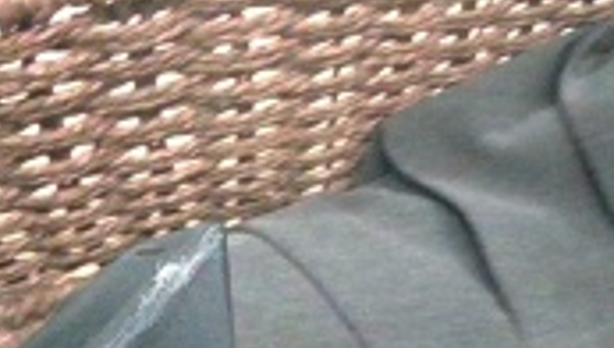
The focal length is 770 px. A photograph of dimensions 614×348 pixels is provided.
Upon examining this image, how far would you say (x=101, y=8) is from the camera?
19.2 centimetres

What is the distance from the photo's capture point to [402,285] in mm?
209

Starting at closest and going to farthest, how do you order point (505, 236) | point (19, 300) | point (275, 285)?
point (275, 285)
point (505, 236)
point (19, 300)

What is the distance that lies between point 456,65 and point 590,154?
0.057 m

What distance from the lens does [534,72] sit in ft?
0.840

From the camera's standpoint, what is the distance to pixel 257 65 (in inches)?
8.76

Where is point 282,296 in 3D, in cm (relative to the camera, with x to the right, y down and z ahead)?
(-0.6, 3.1, 19.6)

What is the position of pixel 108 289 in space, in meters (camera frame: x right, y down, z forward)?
(-0.020, 0.012, 0.085)

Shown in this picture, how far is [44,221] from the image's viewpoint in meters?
0.235

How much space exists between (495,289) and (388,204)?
0.046 metres

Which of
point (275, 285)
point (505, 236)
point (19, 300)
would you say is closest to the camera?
point (275, 285)

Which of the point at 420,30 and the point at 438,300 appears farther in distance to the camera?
the point at 420,30

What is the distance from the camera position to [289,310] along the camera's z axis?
0.632 ft

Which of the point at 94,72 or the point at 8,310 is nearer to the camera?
the point at 94,72

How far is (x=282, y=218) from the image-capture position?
231 millimetres

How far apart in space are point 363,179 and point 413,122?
2.7 centimetres

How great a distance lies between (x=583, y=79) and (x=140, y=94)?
13.6cm

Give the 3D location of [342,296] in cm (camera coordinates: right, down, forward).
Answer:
(1.0, 3.2, 20.0)

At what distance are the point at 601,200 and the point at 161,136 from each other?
131 millimetres

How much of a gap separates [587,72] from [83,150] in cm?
15.5

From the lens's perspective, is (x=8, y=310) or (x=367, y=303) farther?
(x=8, y=310)

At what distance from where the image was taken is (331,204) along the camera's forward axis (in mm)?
245

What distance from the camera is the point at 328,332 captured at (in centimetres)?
19.0
